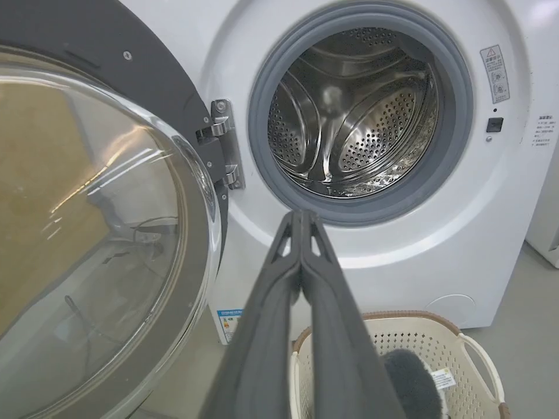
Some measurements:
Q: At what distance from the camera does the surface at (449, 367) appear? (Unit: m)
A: 0.468 meters
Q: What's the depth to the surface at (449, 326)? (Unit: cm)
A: 47.6 centimeters
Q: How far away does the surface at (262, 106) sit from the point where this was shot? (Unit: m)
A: 0.412 meters
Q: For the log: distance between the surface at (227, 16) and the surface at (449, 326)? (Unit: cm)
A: 59.2 centimeters
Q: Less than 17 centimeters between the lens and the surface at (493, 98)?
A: no
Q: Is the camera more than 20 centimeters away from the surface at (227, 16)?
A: yes
